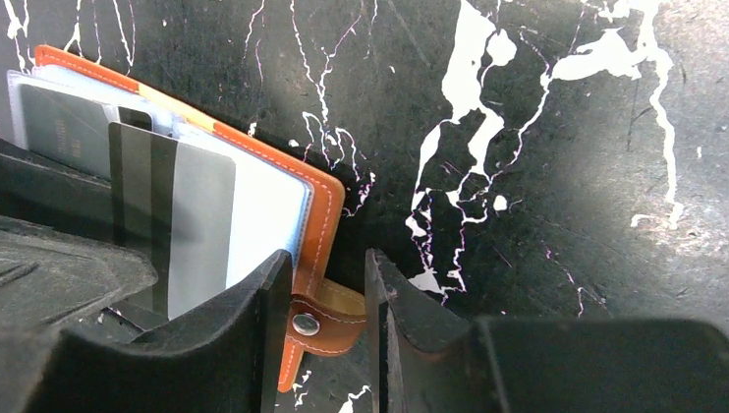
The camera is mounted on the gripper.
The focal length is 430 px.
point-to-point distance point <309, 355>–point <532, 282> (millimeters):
100
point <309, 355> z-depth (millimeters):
184
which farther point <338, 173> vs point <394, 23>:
point <338, 173>
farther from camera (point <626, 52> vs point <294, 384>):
point <294, 384>
